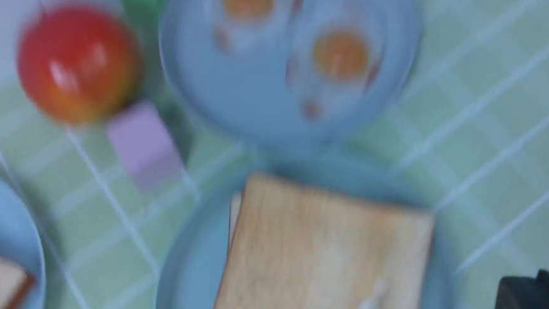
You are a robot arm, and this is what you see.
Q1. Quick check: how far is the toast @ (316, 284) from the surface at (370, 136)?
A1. 6.1 inches

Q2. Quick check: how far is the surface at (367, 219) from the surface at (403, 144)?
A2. 4.3 inches

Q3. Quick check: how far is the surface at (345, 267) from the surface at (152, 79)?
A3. 9.4 inches

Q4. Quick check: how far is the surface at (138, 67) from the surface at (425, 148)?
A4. 9.2 inches

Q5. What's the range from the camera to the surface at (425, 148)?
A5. 17.9 inches

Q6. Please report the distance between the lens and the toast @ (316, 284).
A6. 13.8 inches

